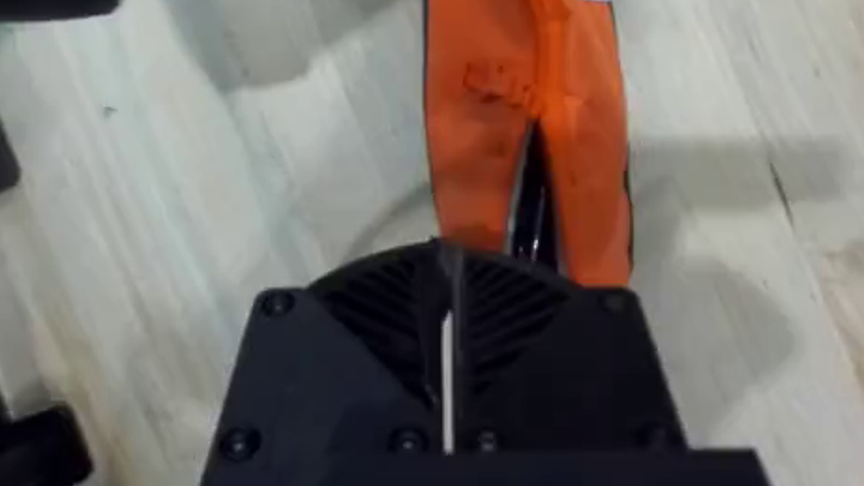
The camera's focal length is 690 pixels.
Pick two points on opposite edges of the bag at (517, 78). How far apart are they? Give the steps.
Physical size ≈ 8.9 cm
Opposite edges: (425, 82), (622, 75)
Size in pixels = √((622 - 425)² + (82 - 75)²) = 197 px
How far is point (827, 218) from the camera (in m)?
0.33
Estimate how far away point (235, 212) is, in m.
0.38
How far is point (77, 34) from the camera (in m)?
0.39
